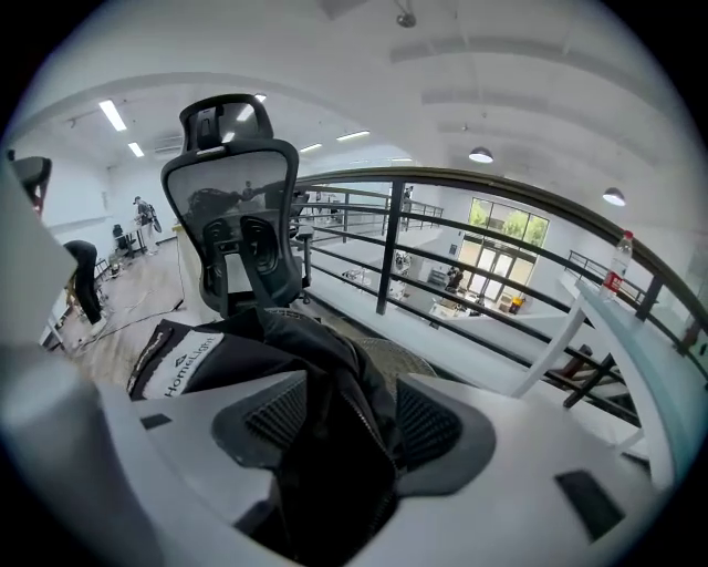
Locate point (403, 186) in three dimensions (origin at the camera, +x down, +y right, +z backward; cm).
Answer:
(-52.7, 25.8, -76.0)

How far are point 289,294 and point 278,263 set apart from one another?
5.79 inches

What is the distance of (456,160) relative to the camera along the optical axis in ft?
14.077

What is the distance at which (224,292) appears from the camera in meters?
0.591

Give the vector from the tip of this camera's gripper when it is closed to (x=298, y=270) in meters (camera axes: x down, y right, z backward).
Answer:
(-0.138, -0.246, -0.639)

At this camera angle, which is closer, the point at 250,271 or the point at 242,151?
the point at 242,151

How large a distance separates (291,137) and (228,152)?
22.053 ft

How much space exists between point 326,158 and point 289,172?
22.446ft

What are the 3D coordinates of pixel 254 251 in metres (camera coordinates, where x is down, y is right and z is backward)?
(-0.150, -0.393, -0.608)

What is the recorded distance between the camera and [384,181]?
79.2cm

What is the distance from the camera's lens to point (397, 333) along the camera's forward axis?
3.270 ft

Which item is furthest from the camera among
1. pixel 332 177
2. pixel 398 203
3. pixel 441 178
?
pixel 332 177

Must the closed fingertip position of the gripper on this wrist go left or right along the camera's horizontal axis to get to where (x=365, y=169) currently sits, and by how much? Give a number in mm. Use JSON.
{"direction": "right", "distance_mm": 78}

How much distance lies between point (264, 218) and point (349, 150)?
612.5 centimetres

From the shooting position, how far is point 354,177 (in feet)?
2.918

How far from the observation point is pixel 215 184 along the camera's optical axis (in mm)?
405

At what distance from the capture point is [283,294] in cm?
71.1

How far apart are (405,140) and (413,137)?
1.037 feet

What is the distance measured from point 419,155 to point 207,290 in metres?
5.304

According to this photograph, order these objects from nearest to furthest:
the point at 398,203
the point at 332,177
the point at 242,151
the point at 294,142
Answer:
1. the point at 242,151
2. the point at 398,203
3. the point at 332,177
4. the point at 294,142

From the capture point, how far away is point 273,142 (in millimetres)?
382

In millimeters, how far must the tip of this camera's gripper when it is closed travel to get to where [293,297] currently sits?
702

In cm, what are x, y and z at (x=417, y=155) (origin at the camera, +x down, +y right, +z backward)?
(-355.3, 171.8, -358.3)

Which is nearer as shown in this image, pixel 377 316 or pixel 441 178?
pixel 441 178

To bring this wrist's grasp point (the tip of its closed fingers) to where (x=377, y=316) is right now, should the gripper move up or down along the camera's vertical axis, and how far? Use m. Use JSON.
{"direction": "down", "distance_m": 0.131}

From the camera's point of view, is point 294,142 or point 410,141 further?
point 294,142

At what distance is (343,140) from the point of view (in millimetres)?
4381
